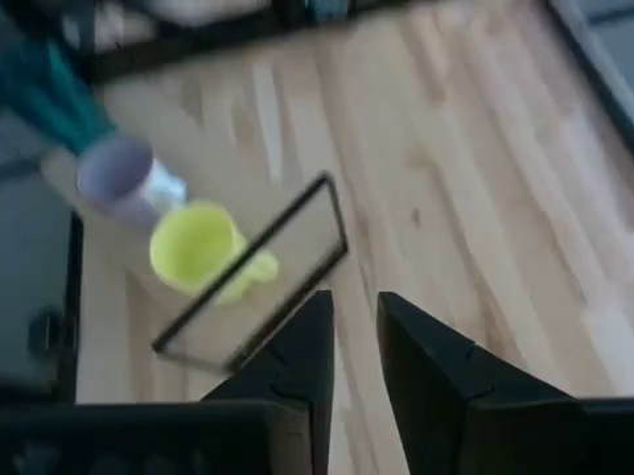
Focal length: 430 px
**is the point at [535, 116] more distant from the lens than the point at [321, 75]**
No

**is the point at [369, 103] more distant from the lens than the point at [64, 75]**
Yes

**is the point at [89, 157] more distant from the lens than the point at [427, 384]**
Yes

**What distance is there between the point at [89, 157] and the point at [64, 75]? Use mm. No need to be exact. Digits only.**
110

